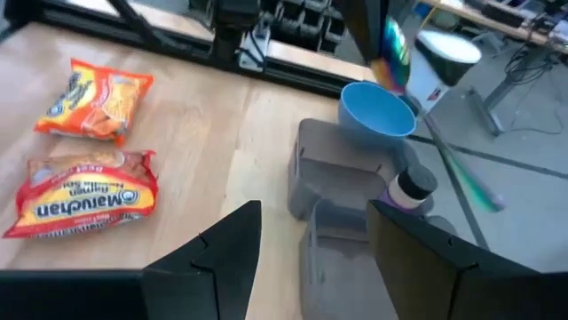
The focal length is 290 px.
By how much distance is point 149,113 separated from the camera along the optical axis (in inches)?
18.44

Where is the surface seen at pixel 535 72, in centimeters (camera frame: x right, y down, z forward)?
(207.4, -73.7, 234.7)

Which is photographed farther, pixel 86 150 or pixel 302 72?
pixel 302 72

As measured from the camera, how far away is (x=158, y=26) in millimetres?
608

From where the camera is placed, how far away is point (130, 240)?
333mm

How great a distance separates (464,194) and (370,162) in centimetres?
172.1

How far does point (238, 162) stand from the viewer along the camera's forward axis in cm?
45.3

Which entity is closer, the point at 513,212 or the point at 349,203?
the point at 349,203

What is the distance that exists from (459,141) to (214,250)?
2621 millimetres

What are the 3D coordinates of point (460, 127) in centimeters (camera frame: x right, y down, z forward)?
(148.7, -28.8, 242.0)

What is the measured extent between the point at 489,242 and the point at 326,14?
1810mm

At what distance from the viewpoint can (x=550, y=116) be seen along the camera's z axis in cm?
304.6

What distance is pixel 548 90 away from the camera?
3.507 metres

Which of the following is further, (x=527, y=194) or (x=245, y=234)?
(x=527, y=194)

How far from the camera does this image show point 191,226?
1.198ft

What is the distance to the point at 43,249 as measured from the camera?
0.995 ft

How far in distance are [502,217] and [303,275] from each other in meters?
2.039
